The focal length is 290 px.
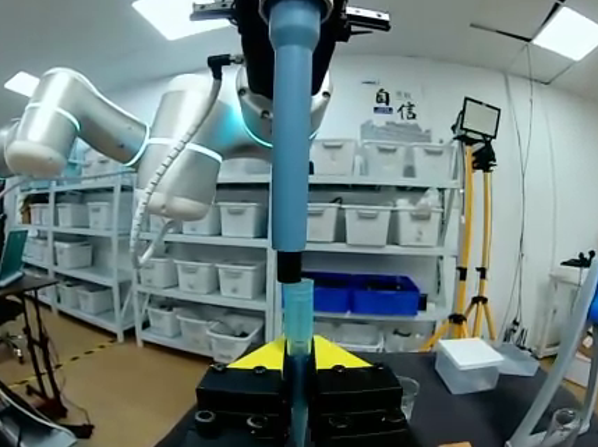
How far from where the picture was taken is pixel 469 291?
2.055 m

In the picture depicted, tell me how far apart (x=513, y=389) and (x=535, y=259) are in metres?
2.347

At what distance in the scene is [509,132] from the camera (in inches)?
81.01

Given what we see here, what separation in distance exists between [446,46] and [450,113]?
617 millimetres

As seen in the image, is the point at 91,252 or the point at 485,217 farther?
the point at 91,252

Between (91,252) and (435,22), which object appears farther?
(91,252)

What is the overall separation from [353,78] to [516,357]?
2.439 metres

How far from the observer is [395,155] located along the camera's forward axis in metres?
1.753

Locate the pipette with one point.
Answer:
(293, 117)

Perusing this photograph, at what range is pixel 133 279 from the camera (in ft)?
6.752

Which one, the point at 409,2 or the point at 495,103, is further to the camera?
the point at 495,103

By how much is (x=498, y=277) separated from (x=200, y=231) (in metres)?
2.428

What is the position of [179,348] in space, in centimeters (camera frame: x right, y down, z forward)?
(-91.6, 94.8, 196.2)

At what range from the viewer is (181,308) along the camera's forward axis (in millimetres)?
2223

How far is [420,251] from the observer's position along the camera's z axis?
164.4cm

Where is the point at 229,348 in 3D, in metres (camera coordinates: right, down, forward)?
(-0.459, 0.819, 1.768)

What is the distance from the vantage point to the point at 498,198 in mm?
2066

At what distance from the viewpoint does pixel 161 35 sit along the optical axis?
1.991 m
